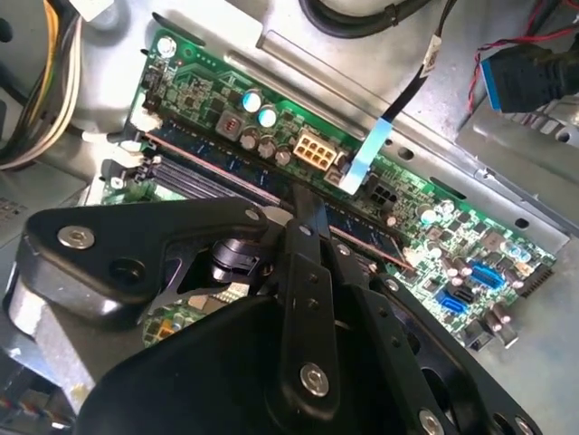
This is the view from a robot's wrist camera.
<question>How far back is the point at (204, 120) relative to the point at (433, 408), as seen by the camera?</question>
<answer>Approximately 10.1 cm.</answer>
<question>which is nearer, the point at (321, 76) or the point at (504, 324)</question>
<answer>The point at (321, 76) is in front.</answer>
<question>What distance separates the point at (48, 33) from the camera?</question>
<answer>Estimated at 16.1 cm.</answer>
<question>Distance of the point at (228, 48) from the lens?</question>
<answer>About 16.3 cm.</answer>
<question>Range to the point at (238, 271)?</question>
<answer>I'd say 10.8 cm.</answer>
